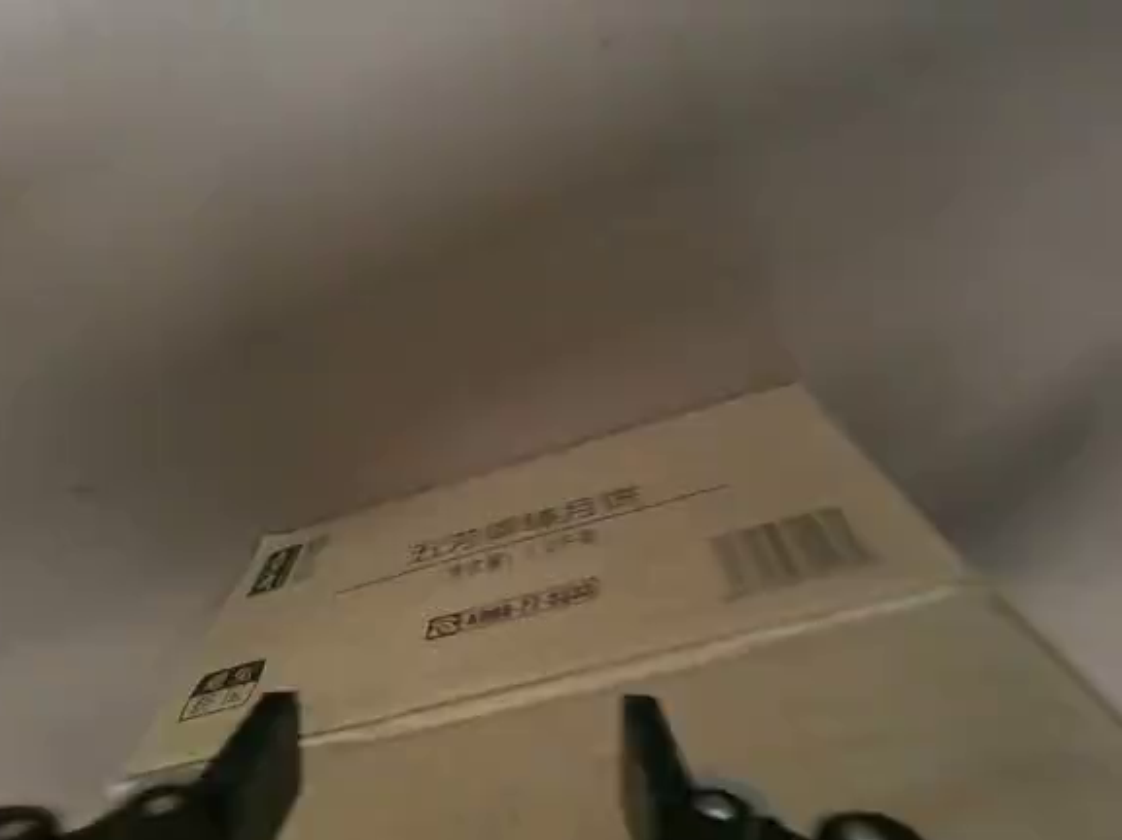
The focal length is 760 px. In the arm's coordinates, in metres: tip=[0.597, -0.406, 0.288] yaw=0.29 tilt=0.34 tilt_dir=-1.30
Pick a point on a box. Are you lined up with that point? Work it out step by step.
Box: at (718, 562)
Where the gripper would land: (499, 335)
Error right in the image ~ 0.091 m
Error up in the image ~ -0.052 m
Image right, in the arm's axes = (cos(yaw), sin(yaw)) = (cos(0.29), sin(0.29)) = (0.958, 0.286)
Image up, in the arm's axes = (-sin(yaw), cos(yaw)) = (-0.286, 0.958)
Move = error right * image right + error up * image up = 0.091 * (0.958, 0.286) + (-0.052) * (-0.286, 0.958) = (0.102, -0.024) m
Goal = tip + move = (0.597, -0.406) + (0.102, -0.024) = (0.699, -0.430) m
Distance to move = sqrt(0.102**2 + (-0.024)**2) = 0.105 m
Lined up (within 0.02 m)? 0.105 >= 0.02, so no
